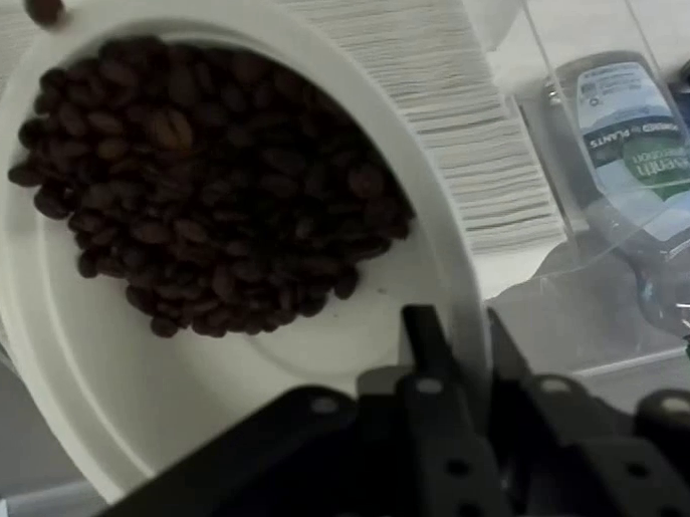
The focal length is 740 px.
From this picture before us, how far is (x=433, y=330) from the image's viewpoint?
0.154 m

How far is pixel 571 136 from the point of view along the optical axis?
51.2cm

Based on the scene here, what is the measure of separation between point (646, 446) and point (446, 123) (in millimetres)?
254

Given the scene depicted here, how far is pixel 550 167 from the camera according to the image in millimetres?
517

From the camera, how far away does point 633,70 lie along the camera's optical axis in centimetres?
52.8

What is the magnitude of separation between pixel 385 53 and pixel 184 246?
0.651 feet

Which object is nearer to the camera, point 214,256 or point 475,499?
point 475,499

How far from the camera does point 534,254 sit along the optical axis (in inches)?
13.37

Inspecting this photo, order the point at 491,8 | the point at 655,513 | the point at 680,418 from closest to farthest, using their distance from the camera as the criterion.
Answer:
the point at 655,513
the point at 680,418
the point at 491,8

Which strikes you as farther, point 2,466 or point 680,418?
point 2,466

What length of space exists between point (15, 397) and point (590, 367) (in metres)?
0.360

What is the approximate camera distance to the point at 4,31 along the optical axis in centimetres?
31.8

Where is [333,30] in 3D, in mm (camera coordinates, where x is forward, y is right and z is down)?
(352, -6, -108)

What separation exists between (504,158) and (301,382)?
18.0 cm

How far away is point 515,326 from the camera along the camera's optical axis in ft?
1.618

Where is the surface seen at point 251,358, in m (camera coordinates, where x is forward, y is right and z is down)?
(0.213, -0.027, 0.029)

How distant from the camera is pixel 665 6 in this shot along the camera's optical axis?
0.491m

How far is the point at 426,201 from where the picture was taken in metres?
0.140

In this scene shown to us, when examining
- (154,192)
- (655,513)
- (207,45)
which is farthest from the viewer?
(154,192)

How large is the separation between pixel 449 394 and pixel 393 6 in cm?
27.8

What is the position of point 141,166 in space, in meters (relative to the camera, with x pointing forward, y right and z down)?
(0.180, -0.050, -0.023)

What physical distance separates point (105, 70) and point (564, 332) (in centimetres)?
40.5

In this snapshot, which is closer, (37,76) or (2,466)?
(37,76)
